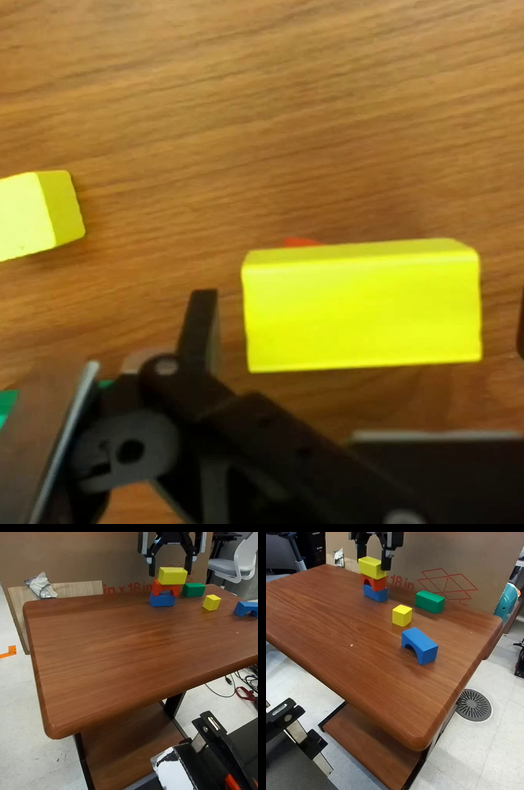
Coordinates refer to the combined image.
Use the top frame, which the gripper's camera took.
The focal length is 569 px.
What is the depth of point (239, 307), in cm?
23.8
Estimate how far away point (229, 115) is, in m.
0.227
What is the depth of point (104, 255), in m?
0.238
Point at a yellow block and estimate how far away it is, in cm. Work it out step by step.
Pixel: (361, 306)
Edge pixels: (243, 311), (480, 298)
Apparent size = sqrt((480 - 243)^2 + (311 - 298)^2) = 237 px
Real size: about 6.5 cm
Depth = focal length * real size / apparent size = 569 * 6.5 / 237 = 15.6 cm
